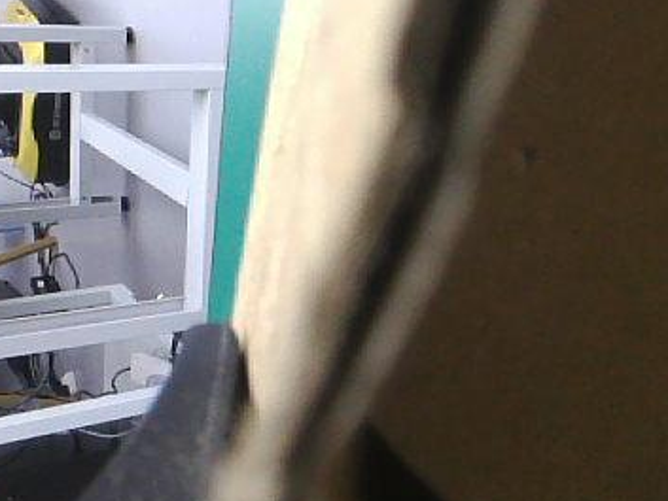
Operator: How far would I have to move to get from pixel (x=59, y=420) to pixel (x=27, y=471) in a straight line (feet)? Leave out the unit.
Robot: 0.7
Operator: Which is farther away in this picture, pixel (x=55, y=413) or pixel (x=209, y=407)?
Robot: pixel (x=55, y=413)
Operator: Would pixel (x=27, y=471) be more than 3 ft from the camera in this shot?
Robot: Yep
Operator: Please tell me the depth of pixel (x=97, y=241) as seen from the camera. [feet] Leave out the unit.
Robot: 9.7
Operator: Distance from camera: which is greater, pixel (x=110, y=252) or pixel (x=21, y=426)?
Robot: pixel (x=110, y=252)
Operator: How far away does pixel (x=59, y=420) sit from the point where this was shot (feet)? Leave out the unit.
Robot: 6.2
Operator: Report the point-to-point distance between pixel (x=55, y=413) and pixel (x=209, y=407). [feet] Leave out the unit.
Robot: 6.2
